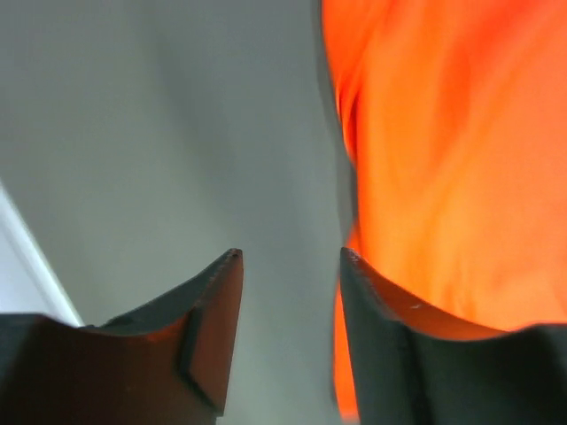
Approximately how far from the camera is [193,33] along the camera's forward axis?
22.4 centimetres

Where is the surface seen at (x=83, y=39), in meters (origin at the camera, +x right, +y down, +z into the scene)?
(-0.136, -0.116, 0.228)

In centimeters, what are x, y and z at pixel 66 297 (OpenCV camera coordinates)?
(-20.2, 7.7, 31.2)

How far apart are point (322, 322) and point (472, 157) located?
18.4 centimetres

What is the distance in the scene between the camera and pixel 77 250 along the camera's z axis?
0.291 m

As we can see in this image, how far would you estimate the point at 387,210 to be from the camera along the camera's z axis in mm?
259

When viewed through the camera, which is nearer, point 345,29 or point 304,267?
point 345,29

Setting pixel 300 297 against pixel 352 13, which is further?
pixel 300 297

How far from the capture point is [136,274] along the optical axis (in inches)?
11.71

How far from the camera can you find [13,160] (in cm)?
26.2

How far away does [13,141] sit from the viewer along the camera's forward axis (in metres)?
0.256

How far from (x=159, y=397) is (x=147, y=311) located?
0.077 ft

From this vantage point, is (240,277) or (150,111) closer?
(240,277)

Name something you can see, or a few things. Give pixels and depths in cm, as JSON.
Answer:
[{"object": "orange cloth", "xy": [452, 159], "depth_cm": 24.7}]

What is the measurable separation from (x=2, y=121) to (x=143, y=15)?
13.5cm

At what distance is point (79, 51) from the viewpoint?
0.231 meters

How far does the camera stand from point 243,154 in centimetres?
25.4

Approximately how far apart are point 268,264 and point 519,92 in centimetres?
22.0
